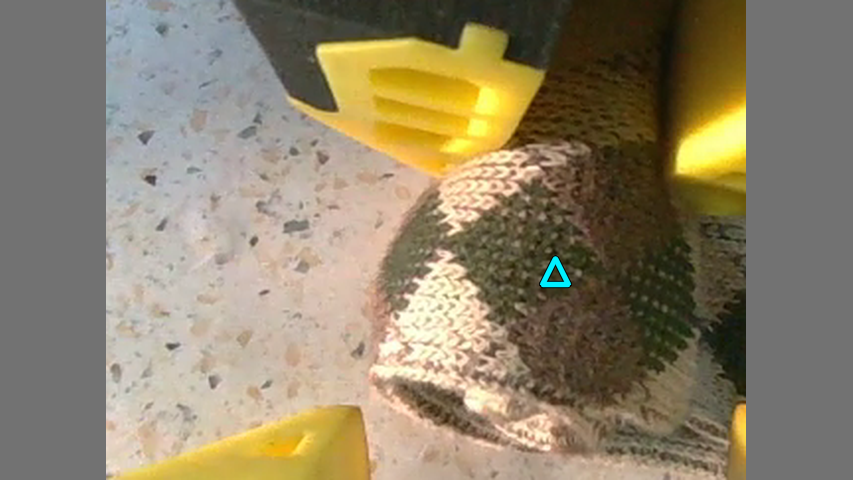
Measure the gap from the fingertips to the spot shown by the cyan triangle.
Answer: 2.4 cm
